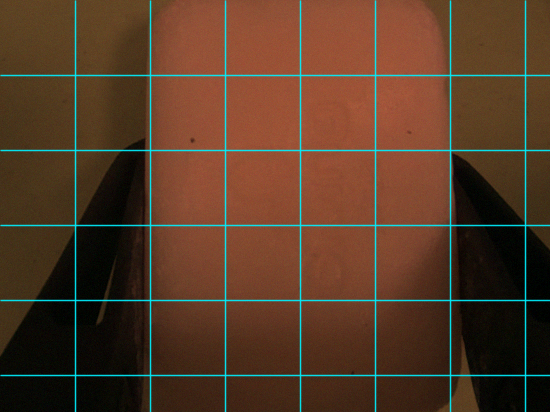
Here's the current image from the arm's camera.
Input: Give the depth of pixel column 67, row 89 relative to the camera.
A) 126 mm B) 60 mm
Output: A
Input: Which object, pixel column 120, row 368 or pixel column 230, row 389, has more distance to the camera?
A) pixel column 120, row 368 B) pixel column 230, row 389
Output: B
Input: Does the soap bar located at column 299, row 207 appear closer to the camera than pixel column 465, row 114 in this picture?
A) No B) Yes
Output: B
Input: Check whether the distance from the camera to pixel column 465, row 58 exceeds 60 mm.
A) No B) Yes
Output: B
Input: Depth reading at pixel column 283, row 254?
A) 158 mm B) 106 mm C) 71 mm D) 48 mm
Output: B
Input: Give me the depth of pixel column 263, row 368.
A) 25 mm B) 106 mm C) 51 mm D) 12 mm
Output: B
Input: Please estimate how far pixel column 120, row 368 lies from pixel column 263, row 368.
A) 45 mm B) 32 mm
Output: B
